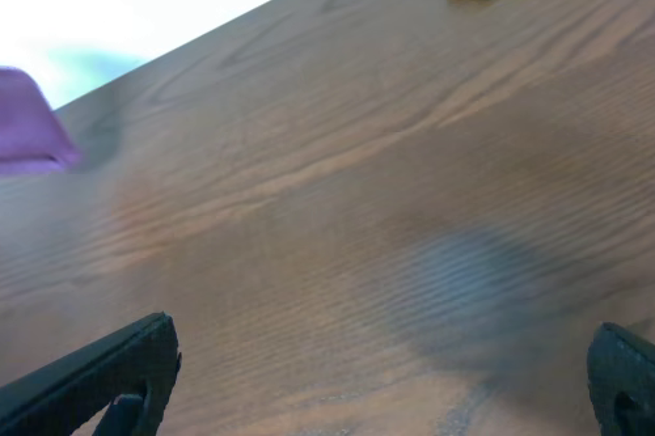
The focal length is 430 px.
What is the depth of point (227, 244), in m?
0.332
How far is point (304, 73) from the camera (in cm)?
42.9
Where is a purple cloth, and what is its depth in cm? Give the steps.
Pixel: (18, 143)
Endpoints: (22, 72), (22, 173)
Size in the image = 173 − 72 = 101 px
Actual size ≈ 9.0 cm
Depth = focal length × actual size ÷ size in the image = 430 × 9.0 ÷ 101 = 38.3 cm
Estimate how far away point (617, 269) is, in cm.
22.2
